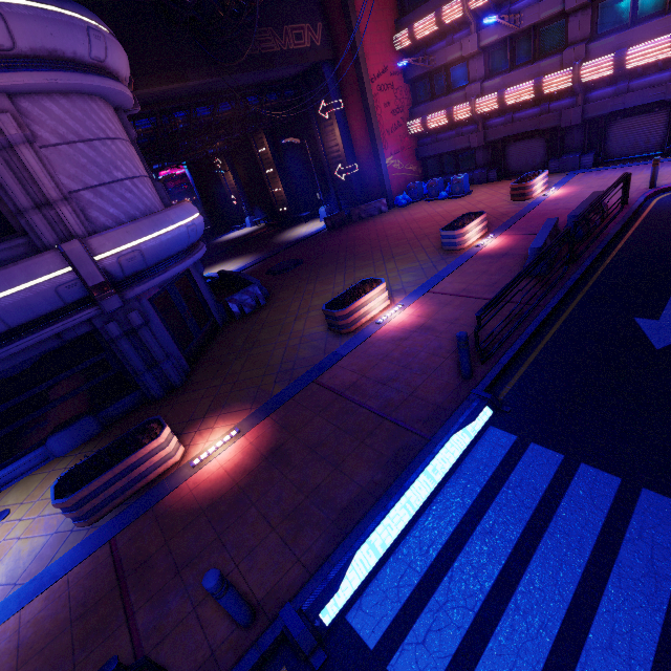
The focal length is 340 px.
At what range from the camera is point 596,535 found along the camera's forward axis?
4234 millimetres

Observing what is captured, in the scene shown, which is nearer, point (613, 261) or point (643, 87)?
point (613, 261)

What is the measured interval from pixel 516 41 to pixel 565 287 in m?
17.1

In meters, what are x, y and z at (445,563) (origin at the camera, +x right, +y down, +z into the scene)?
(1.45, 3.03, 4.45)

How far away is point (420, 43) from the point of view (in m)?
20.3

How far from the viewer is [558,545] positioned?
14.0 feet

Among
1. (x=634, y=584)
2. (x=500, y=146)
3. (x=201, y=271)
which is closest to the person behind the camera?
(x=634, y=584)

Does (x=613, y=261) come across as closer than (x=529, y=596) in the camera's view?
No

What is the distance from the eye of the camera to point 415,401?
22.6ft

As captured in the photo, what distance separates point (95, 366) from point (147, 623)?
22.7ft

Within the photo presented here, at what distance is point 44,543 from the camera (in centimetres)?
652

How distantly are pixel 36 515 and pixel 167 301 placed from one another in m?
6.26

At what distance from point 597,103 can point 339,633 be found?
22.9 metres

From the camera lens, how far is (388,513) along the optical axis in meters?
5.05

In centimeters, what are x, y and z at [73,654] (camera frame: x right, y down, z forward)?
(-362, 442, 464)

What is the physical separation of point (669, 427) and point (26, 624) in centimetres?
1037

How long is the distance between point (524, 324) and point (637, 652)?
19.6ft

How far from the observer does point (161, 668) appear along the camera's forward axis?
12.1 ft

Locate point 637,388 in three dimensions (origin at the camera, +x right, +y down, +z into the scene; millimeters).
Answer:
(5276, 923, 5852)

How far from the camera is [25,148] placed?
7.32 m

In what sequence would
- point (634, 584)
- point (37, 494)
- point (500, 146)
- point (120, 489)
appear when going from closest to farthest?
point (634, 584)
point (120, 489)
point (37, 494)
point (500, 146)

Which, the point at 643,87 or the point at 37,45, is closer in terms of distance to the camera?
the point at 37,45

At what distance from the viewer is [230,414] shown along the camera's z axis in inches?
328
